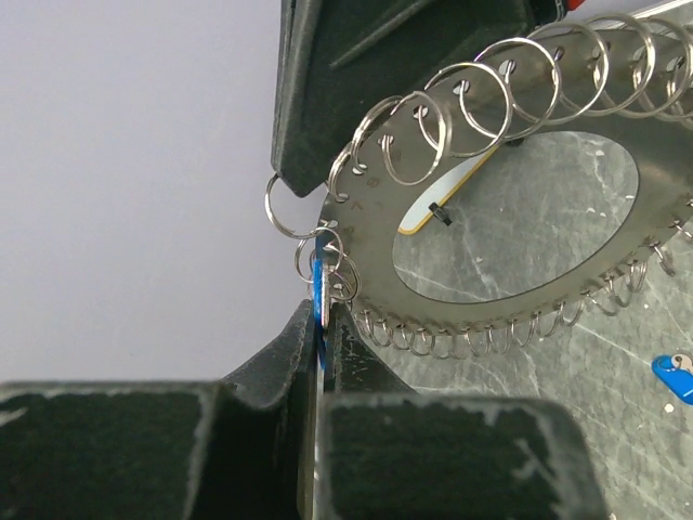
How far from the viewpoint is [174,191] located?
0.584 meters

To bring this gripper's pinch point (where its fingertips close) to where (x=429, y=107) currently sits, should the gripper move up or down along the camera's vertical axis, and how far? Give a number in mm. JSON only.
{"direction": "up", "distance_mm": 60}

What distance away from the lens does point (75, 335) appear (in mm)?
508

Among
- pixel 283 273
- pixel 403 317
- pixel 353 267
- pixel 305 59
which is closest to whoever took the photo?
pixel 305 59

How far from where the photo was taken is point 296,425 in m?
0.083

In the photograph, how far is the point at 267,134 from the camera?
0.682 metres

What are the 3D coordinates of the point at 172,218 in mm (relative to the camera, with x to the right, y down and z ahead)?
(-239, -61, 584)

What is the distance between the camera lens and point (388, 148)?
0.396ft

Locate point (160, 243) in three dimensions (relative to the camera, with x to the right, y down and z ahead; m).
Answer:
(-0.251, -0.027, 0.575)

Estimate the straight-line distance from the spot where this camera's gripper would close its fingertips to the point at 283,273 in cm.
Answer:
57.6

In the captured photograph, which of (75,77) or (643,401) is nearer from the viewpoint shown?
(643,401)

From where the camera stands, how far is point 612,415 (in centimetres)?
40.9

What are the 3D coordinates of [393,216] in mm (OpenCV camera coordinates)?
(16, -15, 139)

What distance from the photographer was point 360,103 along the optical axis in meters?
0.119

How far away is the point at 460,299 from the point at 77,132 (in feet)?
1.728

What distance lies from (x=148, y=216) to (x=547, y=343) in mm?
521

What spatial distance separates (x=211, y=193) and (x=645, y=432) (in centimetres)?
58.8

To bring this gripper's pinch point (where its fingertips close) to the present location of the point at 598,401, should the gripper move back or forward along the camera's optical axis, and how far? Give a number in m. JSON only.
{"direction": "forward", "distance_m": 0.271}

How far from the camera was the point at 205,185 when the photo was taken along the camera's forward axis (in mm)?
615

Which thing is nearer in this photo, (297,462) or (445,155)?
(297,462)

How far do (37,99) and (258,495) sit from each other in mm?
578

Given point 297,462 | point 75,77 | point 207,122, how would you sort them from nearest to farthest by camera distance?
point 297,462, point 75,77, point 207,122

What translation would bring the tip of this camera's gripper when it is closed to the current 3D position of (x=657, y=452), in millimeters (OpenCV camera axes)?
(278, 150, 226)

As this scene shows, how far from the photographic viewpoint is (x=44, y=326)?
486 mm

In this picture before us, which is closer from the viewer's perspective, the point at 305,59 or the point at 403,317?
the point at 305,59

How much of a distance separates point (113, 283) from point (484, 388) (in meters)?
0.480

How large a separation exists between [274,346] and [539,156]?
0.577 meters
